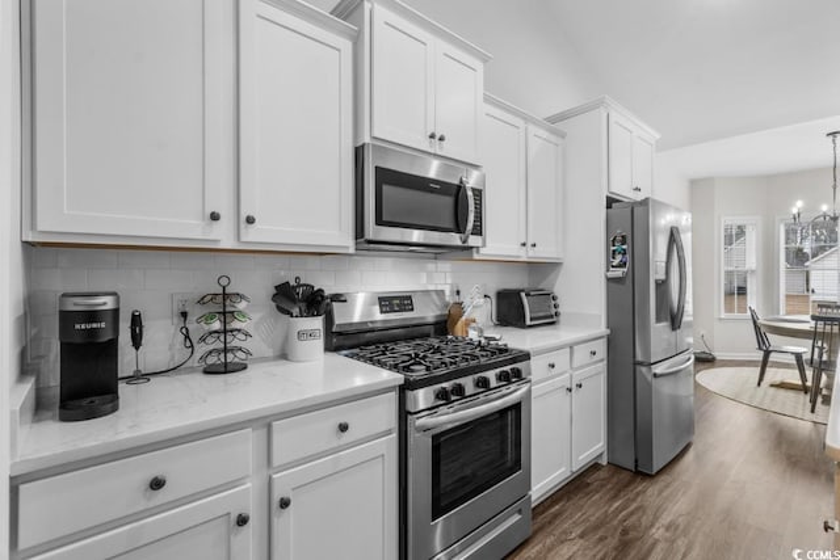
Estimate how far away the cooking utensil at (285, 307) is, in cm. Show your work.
Edges: (271, 300), (299, 312)
Actual size: about 14.0 cm
Size in the image = sqrt((299 - 271)^2 + (312 - 300)^2) = 30 px
Focal length: about 410 px
Depth = focal length * actual size / size in the image = 410 * 14.0 / 30 = 191.3 cm
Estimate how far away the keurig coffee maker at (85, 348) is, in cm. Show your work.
Edges: (88, 292), (88, 420)
Actual size: about 35.5 cm
Size in the image = 420 - 292 = 128 px
Depth = focal length * actual size / size in the image = 410 * 35.5 / 128 = 113.7 cm
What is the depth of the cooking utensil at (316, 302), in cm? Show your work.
Edges: (317, 288), (317, 316)
Actual size: about 12.9 cm
Size in the image = 316 - 288 = 28 px
Depth = focal length * actual size / size in the image = 410 * 12.9 / 28 = 188.9 cm
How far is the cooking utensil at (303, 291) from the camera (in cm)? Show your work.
Edges: (300, 276), (300, 302)
Actual size: about 12.0 cm
Size in the image = 302 - 276 = 26 px
Depth = focal length * actual size / size in the image = 410 * 12.0 / 26 = 189.2 cm
